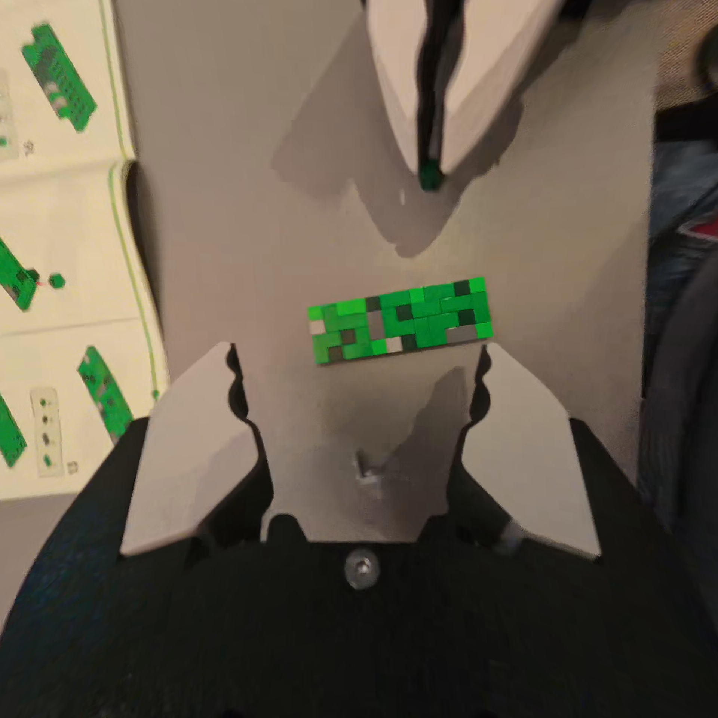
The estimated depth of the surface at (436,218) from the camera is 7 in.
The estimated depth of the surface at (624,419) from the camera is 6 in.
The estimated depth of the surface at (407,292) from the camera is 6 in.
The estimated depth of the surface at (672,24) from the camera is 27 in.
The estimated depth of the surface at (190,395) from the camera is 4 in.
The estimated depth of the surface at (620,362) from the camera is 6 in.
